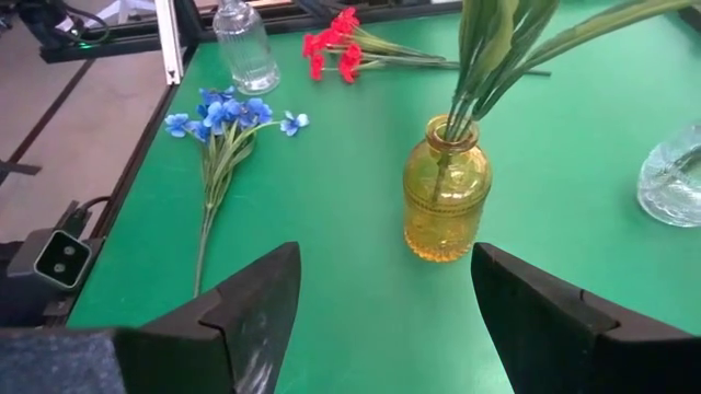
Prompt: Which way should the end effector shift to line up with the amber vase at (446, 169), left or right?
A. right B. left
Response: A

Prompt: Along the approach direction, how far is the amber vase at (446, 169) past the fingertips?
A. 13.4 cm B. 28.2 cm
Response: A

